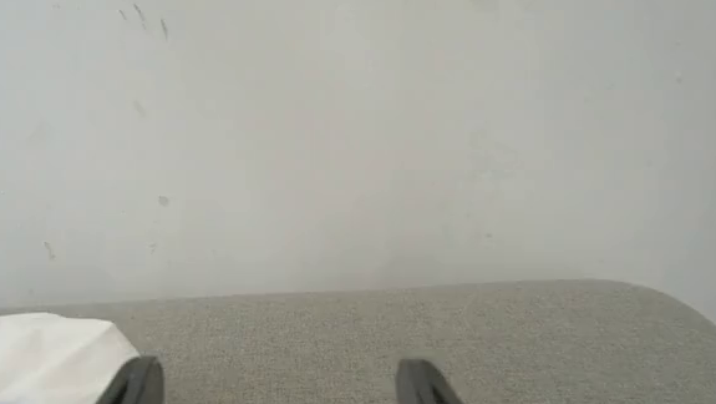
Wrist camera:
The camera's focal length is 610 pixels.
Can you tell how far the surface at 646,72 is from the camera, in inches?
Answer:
Relative to the camera, the surface at 646,72 sits at a depth of 22.8in.
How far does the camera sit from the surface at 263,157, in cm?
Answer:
The camera is separated from the surface at 263,157 by 57.5cm.
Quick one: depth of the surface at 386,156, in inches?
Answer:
From the viewpoint of this photo, the surface at 386,156 is 23.0in away.
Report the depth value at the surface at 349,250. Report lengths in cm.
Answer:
In this image, the depth of the surface at 349,250 is roughly 61.3cm.
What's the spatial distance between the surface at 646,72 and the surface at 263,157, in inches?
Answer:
The straight-line distance between the surface at 646,72 and the surface at 263,157 is 13.1in.
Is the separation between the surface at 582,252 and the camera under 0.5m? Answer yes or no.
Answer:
No
